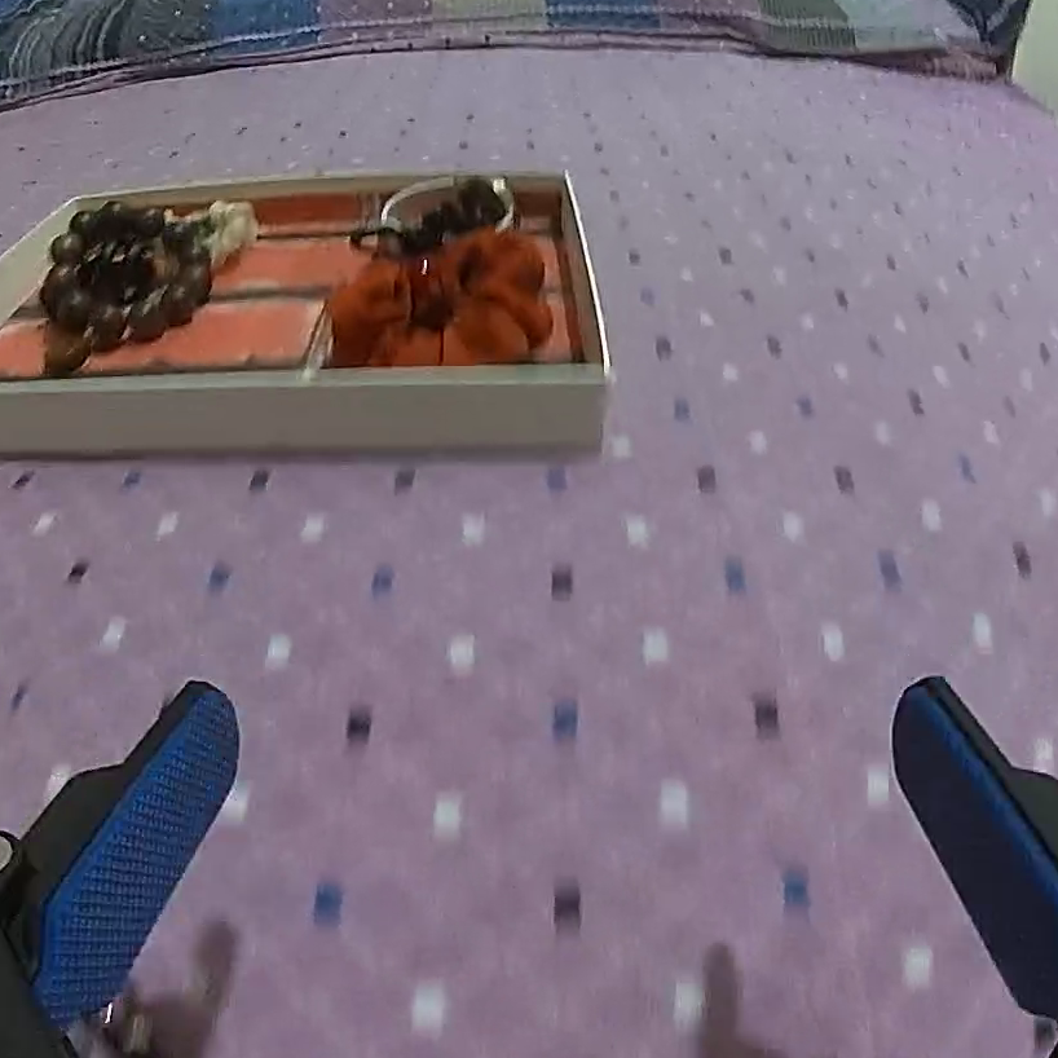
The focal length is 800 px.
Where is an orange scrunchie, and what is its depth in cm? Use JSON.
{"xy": [467, 304], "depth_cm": 31.8}
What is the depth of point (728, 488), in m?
0.28
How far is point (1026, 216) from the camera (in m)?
0.55
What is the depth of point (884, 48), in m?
1.07
